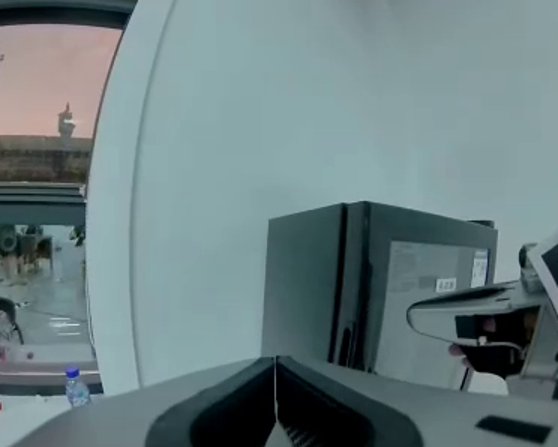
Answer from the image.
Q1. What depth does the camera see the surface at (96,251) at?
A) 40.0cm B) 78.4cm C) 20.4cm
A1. A

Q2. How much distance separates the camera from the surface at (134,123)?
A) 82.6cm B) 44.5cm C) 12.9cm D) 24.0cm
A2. B

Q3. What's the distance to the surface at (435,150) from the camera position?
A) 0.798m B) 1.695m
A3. A

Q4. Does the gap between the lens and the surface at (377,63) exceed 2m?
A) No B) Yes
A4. A

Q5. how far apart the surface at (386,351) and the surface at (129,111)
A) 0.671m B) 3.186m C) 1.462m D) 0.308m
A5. A

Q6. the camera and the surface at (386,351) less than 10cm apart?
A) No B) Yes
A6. A

